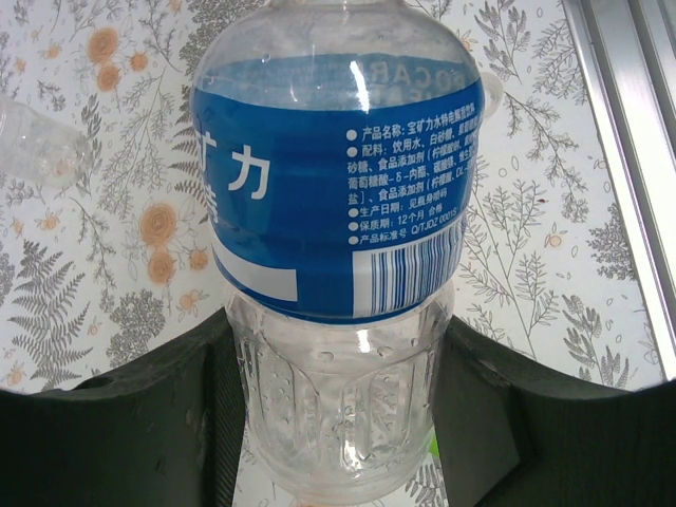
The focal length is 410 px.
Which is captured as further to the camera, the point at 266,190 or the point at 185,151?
the point at 185,151

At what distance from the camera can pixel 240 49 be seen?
0.077m

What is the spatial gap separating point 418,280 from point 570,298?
0.823ft

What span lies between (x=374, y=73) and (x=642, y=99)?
0.319 meters

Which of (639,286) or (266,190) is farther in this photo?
(639,286)

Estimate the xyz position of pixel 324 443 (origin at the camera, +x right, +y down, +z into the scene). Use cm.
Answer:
(-0.2, 5.1, 11.1)

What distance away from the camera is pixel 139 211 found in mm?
392

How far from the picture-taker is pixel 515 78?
31.7 cm

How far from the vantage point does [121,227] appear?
1.297 feet

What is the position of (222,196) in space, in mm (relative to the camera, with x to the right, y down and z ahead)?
(-22, -11, 81)

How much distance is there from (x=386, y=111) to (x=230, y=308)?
77 millimetres

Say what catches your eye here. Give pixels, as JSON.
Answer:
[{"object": "plain clear bottle", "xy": [37, 143]}]

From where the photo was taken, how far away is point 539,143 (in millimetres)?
306

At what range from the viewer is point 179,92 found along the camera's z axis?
400mm

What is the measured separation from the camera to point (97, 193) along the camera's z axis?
409mm

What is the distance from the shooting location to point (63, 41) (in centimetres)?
45.2

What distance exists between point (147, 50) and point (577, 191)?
419mm

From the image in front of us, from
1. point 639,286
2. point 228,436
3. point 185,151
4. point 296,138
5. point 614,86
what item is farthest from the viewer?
point 185,151
